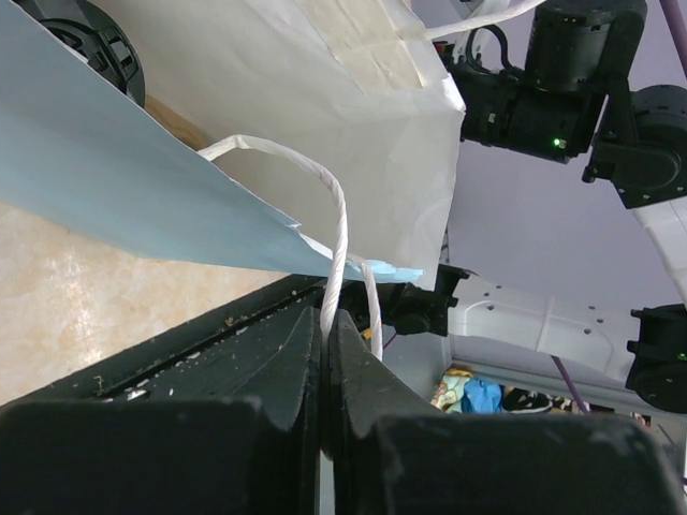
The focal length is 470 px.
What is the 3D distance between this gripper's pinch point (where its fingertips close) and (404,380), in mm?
689

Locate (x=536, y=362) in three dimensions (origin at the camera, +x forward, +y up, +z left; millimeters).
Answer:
(885, -197, -362)

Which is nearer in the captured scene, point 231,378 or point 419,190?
point 419,190

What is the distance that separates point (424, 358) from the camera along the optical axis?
2.832 feet

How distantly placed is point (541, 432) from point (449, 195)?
0.811 feet

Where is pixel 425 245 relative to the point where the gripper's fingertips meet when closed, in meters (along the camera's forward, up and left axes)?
(0.114, 0.026, -0.052)

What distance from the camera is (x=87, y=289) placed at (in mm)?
362

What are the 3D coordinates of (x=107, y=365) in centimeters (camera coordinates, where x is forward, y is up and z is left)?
(38.1, -9.1, 19.8)

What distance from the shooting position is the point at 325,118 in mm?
318

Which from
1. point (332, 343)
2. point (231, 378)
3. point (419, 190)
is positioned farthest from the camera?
point (231, 378)

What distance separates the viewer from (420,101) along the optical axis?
275 mm

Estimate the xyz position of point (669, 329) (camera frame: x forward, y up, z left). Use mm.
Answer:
(464, -71, -320)

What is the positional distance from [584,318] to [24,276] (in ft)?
1.746

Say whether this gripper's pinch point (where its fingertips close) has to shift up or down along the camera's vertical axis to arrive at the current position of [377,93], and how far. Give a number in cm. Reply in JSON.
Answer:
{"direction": "up", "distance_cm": 11.8}

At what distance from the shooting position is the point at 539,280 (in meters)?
0.846

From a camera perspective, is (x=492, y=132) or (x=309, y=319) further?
(x=492, y=132)

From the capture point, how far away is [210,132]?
385 millimetres

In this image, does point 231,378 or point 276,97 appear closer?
point 276,97

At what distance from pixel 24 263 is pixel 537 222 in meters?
0.757

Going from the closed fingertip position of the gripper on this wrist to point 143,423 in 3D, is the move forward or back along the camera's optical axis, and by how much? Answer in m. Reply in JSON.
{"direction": "back", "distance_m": 0.117}

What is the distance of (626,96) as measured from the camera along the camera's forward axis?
324 mm

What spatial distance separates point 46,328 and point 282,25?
27.7cm

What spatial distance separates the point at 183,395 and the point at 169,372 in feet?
0.095

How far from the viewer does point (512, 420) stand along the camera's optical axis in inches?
1.29

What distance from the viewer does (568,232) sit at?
79.4 cm

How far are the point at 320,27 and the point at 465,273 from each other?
402 mm

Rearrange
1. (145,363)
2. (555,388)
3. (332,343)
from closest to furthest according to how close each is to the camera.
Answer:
(332,343), (145,363), (555,388)
